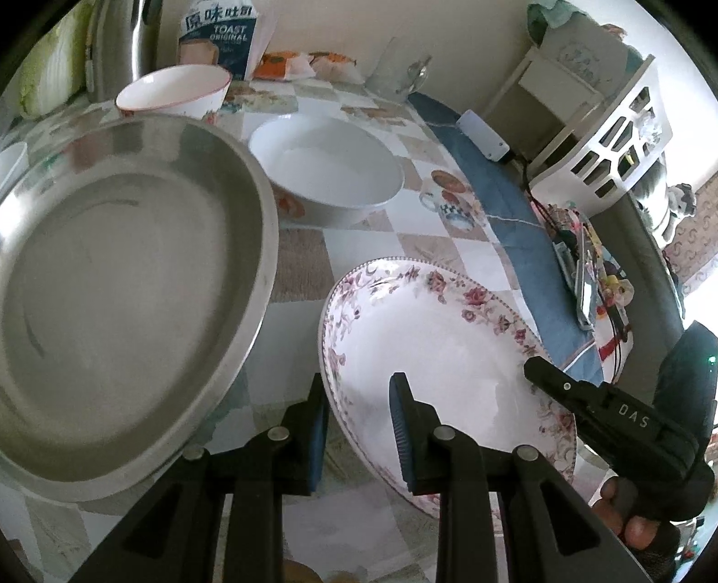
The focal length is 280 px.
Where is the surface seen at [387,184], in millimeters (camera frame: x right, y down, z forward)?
(21, -79, 196)

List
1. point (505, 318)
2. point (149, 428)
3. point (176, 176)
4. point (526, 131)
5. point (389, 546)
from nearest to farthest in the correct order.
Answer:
point (149, 428) < point (389, 546) < point (176, 176) < point (505, 318) < point (526, 131)

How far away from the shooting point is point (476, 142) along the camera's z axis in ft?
1.485

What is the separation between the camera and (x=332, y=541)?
0.111 meters

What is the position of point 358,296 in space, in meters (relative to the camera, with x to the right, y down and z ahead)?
(-0.001, 0.003, 0.156)

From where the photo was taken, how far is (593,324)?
317 mm

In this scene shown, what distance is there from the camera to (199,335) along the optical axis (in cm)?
11.8

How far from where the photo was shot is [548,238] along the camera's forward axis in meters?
0.400

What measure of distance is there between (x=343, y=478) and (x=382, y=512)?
1.35 inches

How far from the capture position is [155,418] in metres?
0.084

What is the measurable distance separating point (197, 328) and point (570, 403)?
0.732 feet

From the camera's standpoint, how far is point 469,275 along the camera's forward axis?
0.834 feet

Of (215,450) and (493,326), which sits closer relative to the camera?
(215,450)

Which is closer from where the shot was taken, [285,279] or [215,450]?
[215,450]

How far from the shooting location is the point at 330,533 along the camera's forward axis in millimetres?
113

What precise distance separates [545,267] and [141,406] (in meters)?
0.455

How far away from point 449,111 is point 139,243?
0.594m

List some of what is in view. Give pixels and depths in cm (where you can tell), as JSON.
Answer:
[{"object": "red-rimmed bowl", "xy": [171, 92]}, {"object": "toast bag", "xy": [222, 33]}, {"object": "floral plate", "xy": [430, 352], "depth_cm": 17.4}, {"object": "large steel pan", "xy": [116, 288], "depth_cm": 11.0}, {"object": "wide white bowl", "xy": [326, 169], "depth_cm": 21.0}, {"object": "checked tablecloth", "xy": [367, 242], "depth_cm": 22.5}]
